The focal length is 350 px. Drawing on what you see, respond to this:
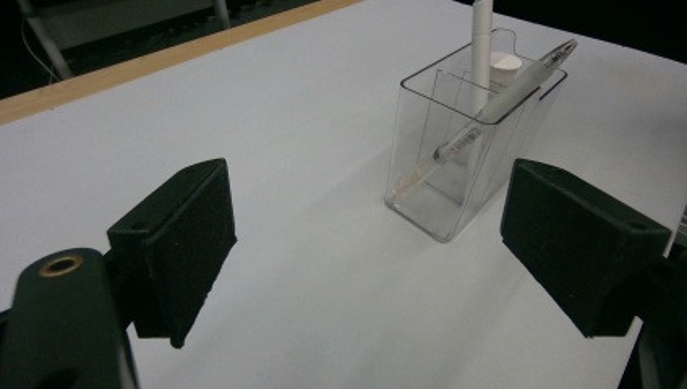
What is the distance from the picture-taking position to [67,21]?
1418 millimetres

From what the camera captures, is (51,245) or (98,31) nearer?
(51,245)

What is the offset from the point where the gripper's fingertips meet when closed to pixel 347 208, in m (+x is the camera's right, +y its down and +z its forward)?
(-0.002, 0.015, 0.165)

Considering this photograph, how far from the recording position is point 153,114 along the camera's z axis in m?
0.36

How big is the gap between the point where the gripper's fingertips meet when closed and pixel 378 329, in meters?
0.13

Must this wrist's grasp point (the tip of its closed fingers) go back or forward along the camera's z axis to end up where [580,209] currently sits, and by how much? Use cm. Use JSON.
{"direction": "back", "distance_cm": 3.0}

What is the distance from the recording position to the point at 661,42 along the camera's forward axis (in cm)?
55.1

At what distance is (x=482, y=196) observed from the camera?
0.24 m

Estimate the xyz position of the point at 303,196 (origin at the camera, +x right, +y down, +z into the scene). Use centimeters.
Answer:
(-3.2, 0.2, 28.0)

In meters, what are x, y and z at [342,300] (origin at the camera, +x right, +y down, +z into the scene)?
(-0.001, 0.066, 0.218)

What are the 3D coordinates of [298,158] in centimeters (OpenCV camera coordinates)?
(-4.0, -3.3, 31.4)

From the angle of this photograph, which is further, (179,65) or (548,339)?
(179,65)

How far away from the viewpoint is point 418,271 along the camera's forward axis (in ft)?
0.76

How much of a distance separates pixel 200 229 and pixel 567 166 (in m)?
0.33

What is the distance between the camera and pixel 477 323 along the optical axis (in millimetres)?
209

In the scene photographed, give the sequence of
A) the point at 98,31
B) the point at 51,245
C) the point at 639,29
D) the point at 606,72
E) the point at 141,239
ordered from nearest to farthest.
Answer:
1. the point at 141,239
2. the point at 51,245
3. the point at 606,72
4. the point at 639,29
5. the point at 98,31

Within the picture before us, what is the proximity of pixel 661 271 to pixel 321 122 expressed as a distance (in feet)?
1.02

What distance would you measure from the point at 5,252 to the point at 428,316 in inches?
11.21

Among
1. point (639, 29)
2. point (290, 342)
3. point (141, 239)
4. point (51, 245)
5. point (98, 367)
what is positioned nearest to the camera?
point (98, 367)

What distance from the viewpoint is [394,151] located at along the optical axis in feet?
0.76

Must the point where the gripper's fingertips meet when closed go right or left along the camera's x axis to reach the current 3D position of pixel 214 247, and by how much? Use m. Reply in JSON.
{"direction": "left", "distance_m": 0.038}

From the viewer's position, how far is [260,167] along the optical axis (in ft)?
1.00

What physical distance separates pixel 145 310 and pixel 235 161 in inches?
9.85

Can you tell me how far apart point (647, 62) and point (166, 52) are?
0.65 meters

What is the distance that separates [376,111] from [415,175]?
15.7 cm

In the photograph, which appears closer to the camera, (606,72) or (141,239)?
(141,239)

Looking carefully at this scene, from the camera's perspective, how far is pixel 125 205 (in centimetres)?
27.0
